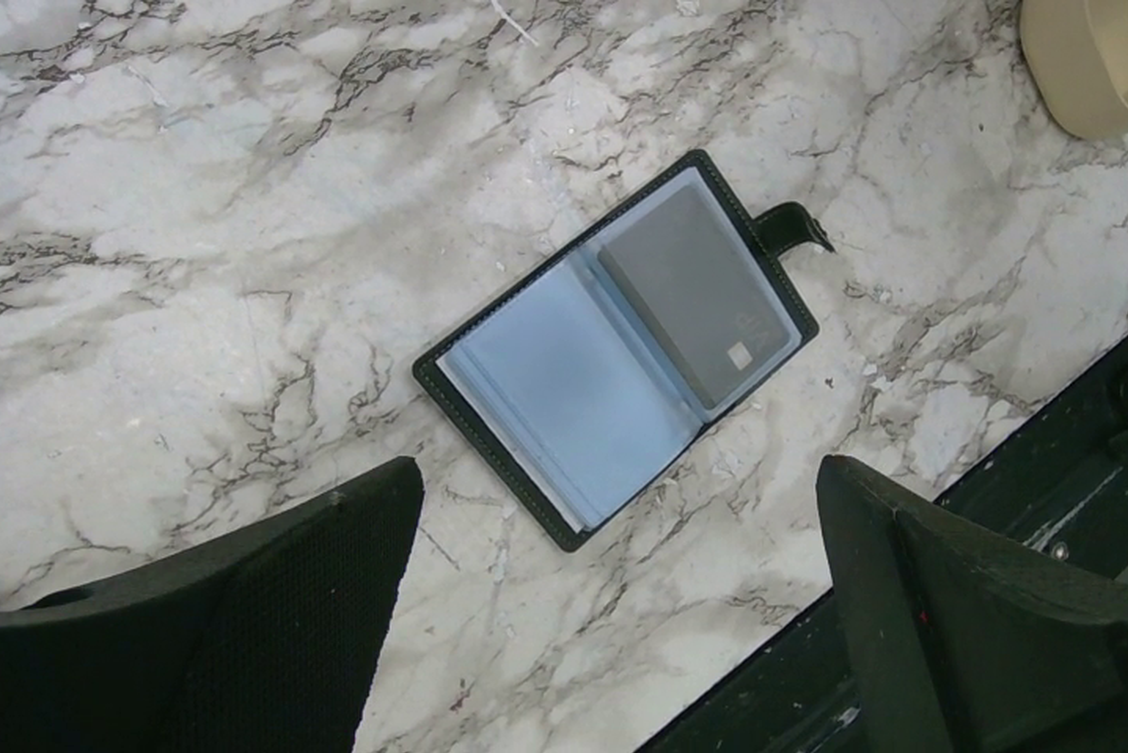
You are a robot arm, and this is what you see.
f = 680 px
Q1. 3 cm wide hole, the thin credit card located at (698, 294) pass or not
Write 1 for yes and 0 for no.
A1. 0

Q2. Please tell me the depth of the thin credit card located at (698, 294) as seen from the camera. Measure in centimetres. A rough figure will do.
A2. 30 cm

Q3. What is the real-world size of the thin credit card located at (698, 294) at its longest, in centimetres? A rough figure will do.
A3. 9 cm

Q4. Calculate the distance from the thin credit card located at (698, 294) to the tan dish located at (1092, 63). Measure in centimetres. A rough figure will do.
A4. 23 cm

